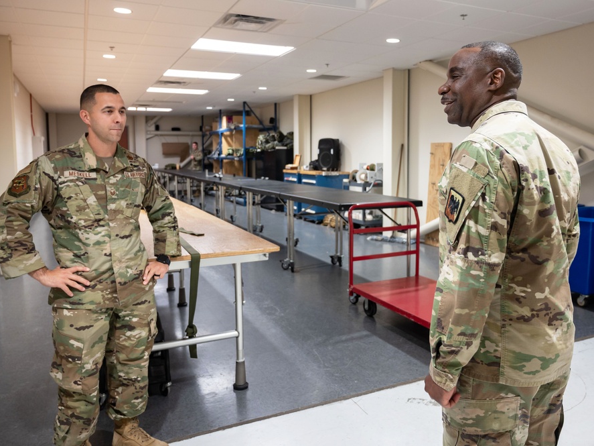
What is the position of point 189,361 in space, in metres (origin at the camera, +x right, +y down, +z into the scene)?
(-0.71, 0.92, 3.15)

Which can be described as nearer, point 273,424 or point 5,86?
point 273,424

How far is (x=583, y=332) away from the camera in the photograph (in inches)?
140

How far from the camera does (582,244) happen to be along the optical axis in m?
4.16

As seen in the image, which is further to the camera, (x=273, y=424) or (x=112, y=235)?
(x=273, y=424)

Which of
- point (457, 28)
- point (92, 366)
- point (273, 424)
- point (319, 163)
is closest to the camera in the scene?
point (92, 366)

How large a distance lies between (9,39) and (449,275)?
19.8 feet

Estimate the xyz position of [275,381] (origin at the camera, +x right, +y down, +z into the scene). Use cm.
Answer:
(-13, 95, 285)

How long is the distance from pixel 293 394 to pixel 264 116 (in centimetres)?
1169

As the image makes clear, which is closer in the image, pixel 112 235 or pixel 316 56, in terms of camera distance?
pixel 112 235

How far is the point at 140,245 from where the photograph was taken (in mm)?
2103

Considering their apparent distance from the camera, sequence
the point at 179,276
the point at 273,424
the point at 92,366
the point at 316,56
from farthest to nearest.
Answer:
the point at 316,56, the point at 179,276, the point at 273,424, the point at 92,366

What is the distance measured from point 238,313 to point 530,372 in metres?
1.76

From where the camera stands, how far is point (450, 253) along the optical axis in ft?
3.85

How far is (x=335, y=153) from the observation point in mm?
9556

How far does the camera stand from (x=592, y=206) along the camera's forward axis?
4.80 meters

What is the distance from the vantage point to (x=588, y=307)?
4.16 metres

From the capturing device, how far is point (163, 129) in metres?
17.2

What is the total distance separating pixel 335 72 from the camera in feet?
25.8

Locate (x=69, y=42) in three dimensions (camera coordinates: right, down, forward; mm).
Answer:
(-2686, -2131, 5625)

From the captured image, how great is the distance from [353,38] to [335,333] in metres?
3.58

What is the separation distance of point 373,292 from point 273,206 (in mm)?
7758

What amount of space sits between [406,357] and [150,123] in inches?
612
